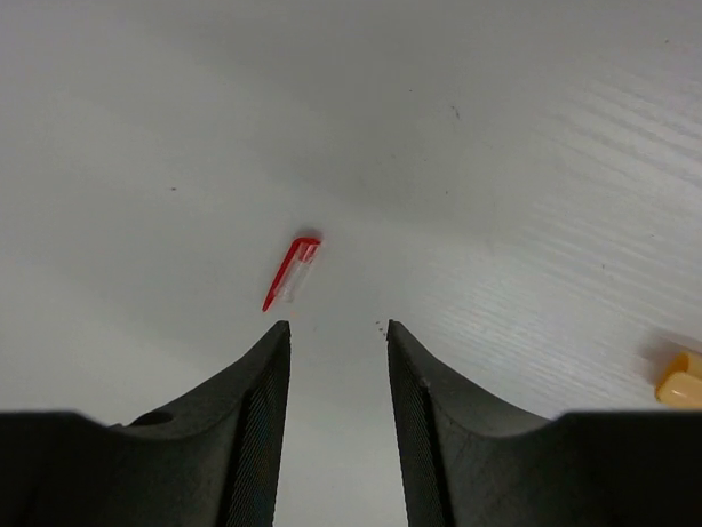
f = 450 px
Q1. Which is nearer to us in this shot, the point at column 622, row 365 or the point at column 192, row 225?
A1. The closer one is the point at column 622, row 365.

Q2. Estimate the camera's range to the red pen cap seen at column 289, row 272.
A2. Somewhere near 0.222 m.

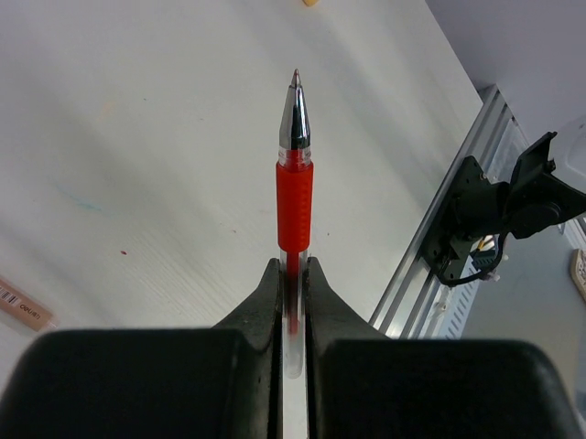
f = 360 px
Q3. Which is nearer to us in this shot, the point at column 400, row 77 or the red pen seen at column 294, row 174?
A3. The closer one is the red pen seen at column 294, row 174.

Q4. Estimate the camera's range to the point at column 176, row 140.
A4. Somewhere near 0.270 m.

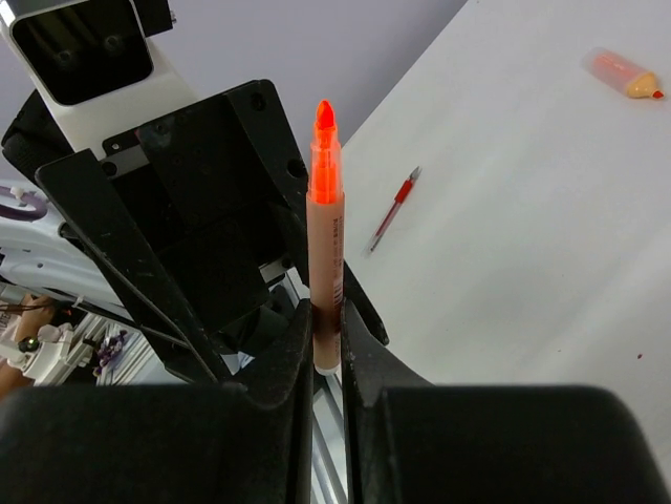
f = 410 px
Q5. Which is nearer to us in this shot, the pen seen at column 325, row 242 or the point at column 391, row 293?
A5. The closer one is the pen seen at column 325, row 242.

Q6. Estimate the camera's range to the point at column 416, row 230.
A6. Somewhere near 0.474 m.

